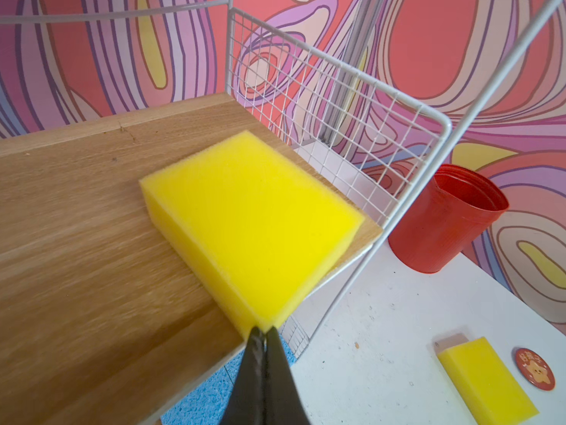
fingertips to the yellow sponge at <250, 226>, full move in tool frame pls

0.4 cm left, 2.7 cm up and 3.4 cm forward

